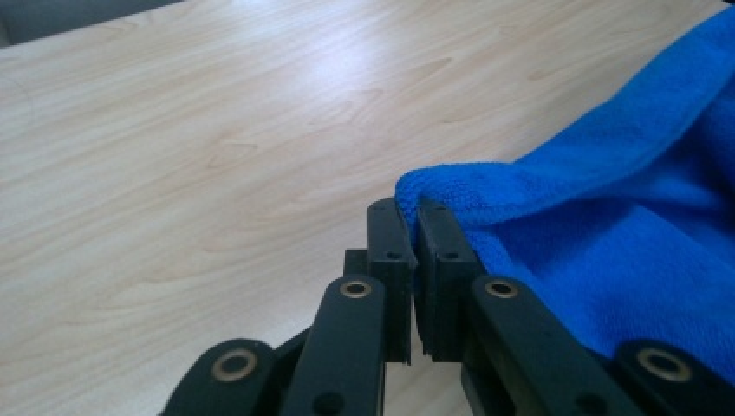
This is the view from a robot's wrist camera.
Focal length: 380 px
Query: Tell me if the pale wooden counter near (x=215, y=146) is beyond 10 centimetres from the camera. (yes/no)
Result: Yes.
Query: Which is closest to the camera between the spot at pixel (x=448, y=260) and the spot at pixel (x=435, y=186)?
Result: The spot at pixel (x=448, y=260).
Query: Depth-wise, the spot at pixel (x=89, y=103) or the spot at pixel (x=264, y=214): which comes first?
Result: The spot at pixel (x=264, y=214).
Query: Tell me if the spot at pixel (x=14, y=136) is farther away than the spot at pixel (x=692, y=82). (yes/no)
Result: Yes.
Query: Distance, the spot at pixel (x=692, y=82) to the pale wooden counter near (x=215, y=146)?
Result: 25.7 centimetres.
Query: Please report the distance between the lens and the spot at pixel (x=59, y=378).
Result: 15.8 centimetres.
